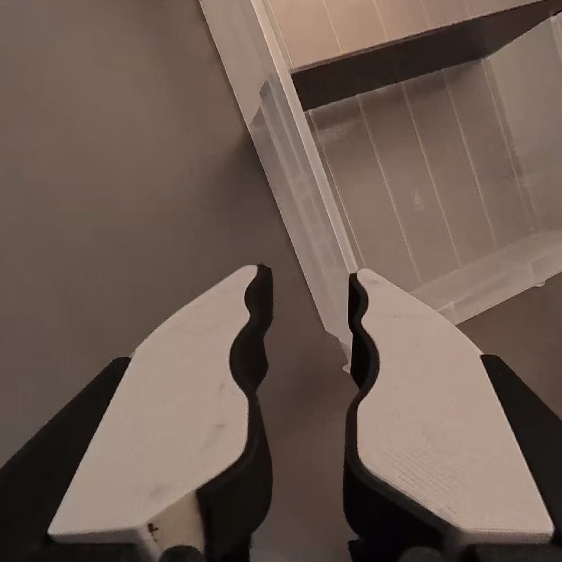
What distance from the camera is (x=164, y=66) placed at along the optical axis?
0.893 feet

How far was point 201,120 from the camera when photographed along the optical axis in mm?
277

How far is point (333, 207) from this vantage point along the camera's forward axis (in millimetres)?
186

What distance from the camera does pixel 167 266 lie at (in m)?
0.271

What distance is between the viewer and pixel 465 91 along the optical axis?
32.5 centimetres

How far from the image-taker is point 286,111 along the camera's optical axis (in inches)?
7.33

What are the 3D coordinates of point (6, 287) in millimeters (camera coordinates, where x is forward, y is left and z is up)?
(250, 138, -4)

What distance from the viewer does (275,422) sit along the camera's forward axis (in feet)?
0.942

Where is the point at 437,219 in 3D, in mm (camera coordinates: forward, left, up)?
(319, -110, 42)

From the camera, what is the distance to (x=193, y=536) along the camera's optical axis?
0.066 meters

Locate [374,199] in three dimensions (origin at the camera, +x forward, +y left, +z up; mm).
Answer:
(306, -63, 53)

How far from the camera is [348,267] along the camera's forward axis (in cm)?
18.7
